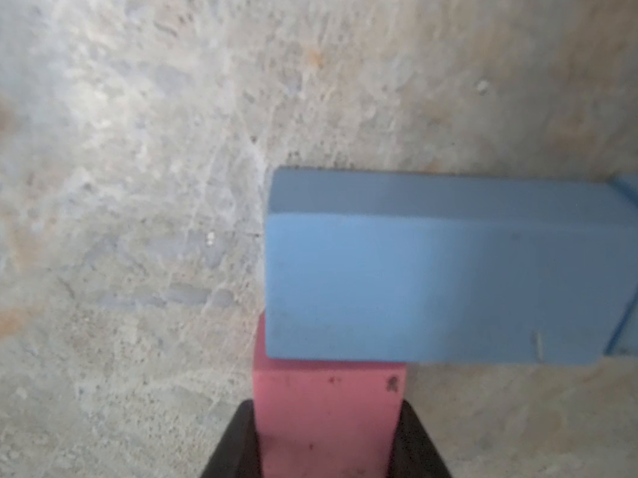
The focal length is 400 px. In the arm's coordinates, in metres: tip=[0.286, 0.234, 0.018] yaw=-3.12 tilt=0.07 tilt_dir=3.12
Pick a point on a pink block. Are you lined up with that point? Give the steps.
Pink block: at (327, 407)
Where the gripper would land: (322, 417)
Gap right in the picture: about -0.001 m
Gap up in the picture: about 0.019 m
Picture right, in the arm's axes = (cos(yaw), sin(yaw)) = (cos(-3.12), sin(-3.12)) = (-1.000, -0.022)
Picture up, in the arm's axes = (-sin(yaw), cos(yaw)) = (0.022, -1.000)
Move = gap right * picture right + gap up * picture up = -0.001 * (-1.000, -0.022) + 0.019 * (0.022, -1.000) = (0.001, -0.019) m
New position = tip + move = (0.286, 0.234) + (0.001, -0.019) = (0.287, 0.215) m
Length of the move = sqrt(0.001^2 + (-0.019)^2) = 0.019 m
Lined up (within 0.02 m)? 0.019 < 0.02, so yes
